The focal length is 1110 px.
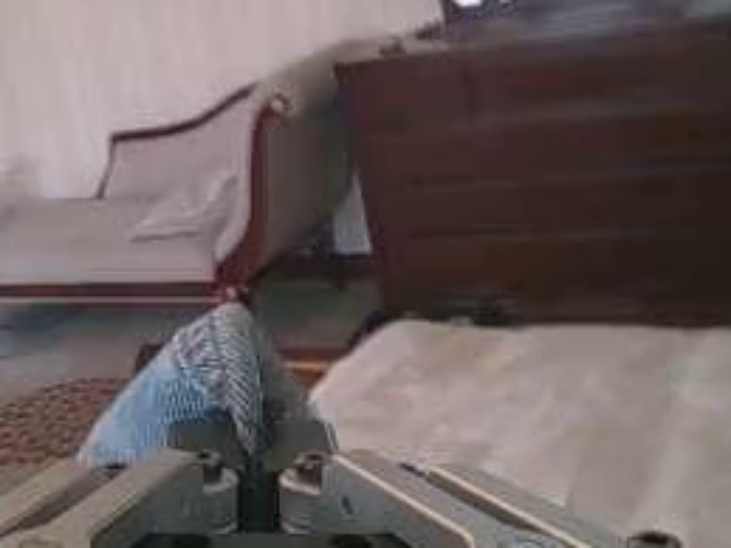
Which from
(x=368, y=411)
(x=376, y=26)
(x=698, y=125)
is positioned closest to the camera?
(x=368, y=411)

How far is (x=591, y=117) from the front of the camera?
319.5cm

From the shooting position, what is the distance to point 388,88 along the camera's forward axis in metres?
3.361

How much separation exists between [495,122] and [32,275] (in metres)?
1.660

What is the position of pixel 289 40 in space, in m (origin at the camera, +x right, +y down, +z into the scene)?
(-0.272, -0.832, 3.899)

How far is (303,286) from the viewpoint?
4.030m

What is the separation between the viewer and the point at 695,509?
134.7 cm

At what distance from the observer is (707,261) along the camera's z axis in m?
3.230

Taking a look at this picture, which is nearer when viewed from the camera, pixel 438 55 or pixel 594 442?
pixel 594 442

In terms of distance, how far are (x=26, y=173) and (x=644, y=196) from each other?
2.517 meters

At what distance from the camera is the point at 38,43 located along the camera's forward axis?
4232 mm

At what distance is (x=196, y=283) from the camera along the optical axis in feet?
11.536

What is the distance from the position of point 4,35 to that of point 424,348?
120.92 inches

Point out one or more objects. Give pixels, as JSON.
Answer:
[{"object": "jacket", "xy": [196, 391]}]

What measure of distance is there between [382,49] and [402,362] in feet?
5.971

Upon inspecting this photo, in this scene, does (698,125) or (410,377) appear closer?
(410,377)

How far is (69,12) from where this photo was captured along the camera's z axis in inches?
163.10

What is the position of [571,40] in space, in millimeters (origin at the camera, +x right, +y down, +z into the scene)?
(561, -649, 3134)
